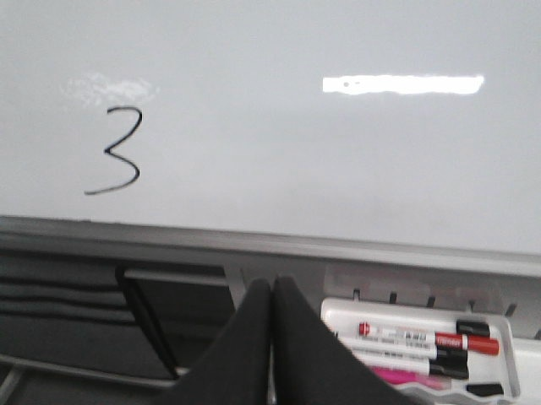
Prompt: How far is pixel (x=481, y=383) from where the picture was taken?
Response: Approximately 0.42 meters

Prompt: What distance is pixel (x=412, y=21) from the camera at?
Response: Approximately 0.31 meters

Prompt: Depth to pixel (x=47, y=164), please.
Response: Approximately 0.41 meters

Prompt: Give me the range from the camera to pixel (x=84, y=291).
Response: Approximately 0.55 meters

